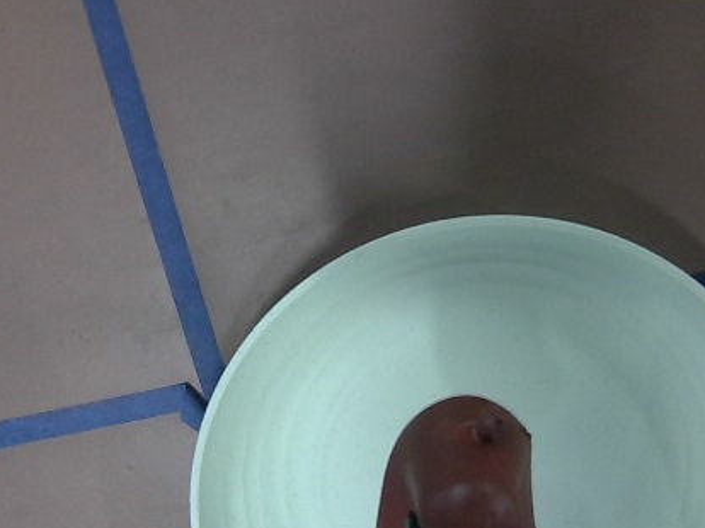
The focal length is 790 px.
Tell me the distance from the viewpoint to the surface at (510,160).
[A] 0.261 metres [B] 0.851 metres [C] 0.472 metres [D] 1.537 metres
Answer: [A] 0.261 metres
depth of the surface at (394,218)
[A] 0.047 metres [B] 0.267 metres [C] 0.149 metres [D] 0.083 metres
Answer: [B] 0.267 metres
I'd like to know the distance between the surface at (484,157) and the surface at (103,392).
[A] 0.157 metres [B] 0.318 metres
Answer: [A] 0.157 metres
Please tell me the depth of the surface at (256,309) as seen from the camera.
[A] 0.074 metres [B] 0.143 metres [C] 0.276 metres
Answer: [C] 0.276 metres
Calculate the distance from the surface at (474,86) to the surface at (518,16). (in m)
Answer: 0.026 metres.
Estimate the distance that separates the surface at (394,218) and the surface at (510,160).
[A] 0.093 metres [B] 0.043 metres [C] 0.430 metres [D] 0.200 metres
Answer: [B] 0.043 metres
How far off is the surface at (474,86) from whoever took this picture?
[A] 0.257 metres [B] 0.388 metres [C] 0.171 metres
Answer: [A] 0.257 metres
What distance is the surface at (103,392) from the camera at?
[A] 0.131 metres [B] 1.340 metres [C] 0.285 metres [D] 0.618 metres
Answer: [C] 0.285 metres
